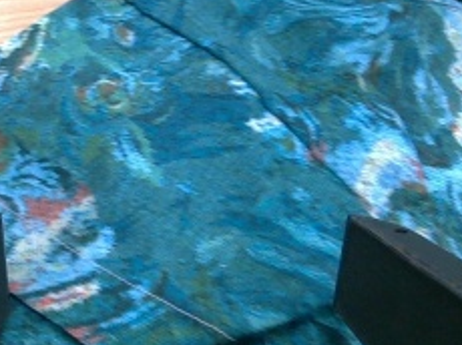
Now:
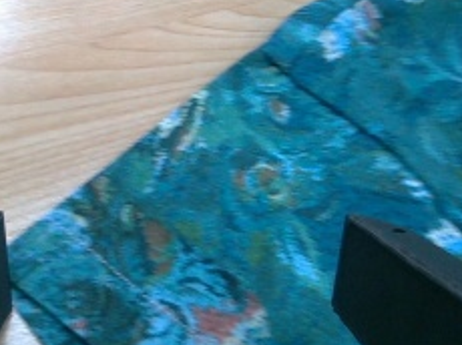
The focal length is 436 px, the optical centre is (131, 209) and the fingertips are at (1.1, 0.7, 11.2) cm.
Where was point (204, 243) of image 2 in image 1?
[41, 146]
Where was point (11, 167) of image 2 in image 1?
out of view
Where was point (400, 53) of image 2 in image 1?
out of view
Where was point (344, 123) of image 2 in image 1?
[181, 40]
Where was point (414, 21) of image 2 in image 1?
out of view
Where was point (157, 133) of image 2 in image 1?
out of view
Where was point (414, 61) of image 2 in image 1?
out of view
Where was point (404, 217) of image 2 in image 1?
[229, 112]
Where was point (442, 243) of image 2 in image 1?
[259, 128]
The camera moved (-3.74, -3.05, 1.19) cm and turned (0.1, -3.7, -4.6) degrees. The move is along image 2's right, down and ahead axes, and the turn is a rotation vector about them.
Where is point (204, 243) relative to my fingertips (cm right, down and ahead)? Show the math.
Match in image 1: (41, 146)
Lens distortion: small
Without the rotation = (41, 146) rotated by (-0.1, 3.7, 4.6) degrees = (75, 142)
Disparity in x = 75 − 204 = -129 px
Pixels from centre = 75 − 131 = -56 px
Depth = (focal length × move right − pixels from centre × move ahead) ÷ disparity = (436 × (-3.74) − (-56) × 1.19) ÷ (-129) = (-1630.64 − (-66.64)) ÷ (-129) = -1564 ÷ (-129) = 12.1 cm
Right of the camera = (x − centre x) × depth ÷ focal length = (204 − 131) × 12.1 ÷ 436 = 2.0 cm
Down from the camera = (y − centre y) × depth ÷ focal length = (243 − 209) × 12.1 ÷ 436 = 0.9 cm
Offset = (right, down, depth) − fingertips = (2.0, 0.9, 12.1) − (1.1, 0.7, 11.2) = (0.9, 0.2, 0.9) cm
Would the fingertips close on that exact spot? maybe
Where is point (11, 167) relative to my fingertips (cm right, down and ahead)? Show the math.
Match in image 1: out of view, so can't triangulate
Depth by eye ≈ 12.0 cm
Right of the camera = (x − centre x) × depth ÷ focal length = (11 − 131) × 12.0 ÷ 436 = -3.3 cm
Down from the camera = (y − centre y) × depth ÷ focal length = (167 − 209) × 12.0 ÷ 436 = -1.2 cm
Offset = (right, down, depth) − fingertips = (-3.3, -1.2, 12.0) − (1.1, 0.7, 11.2) = (-4.4, -1.9, 0.8) cm
Would the fingertips close on that exact spot? maybe
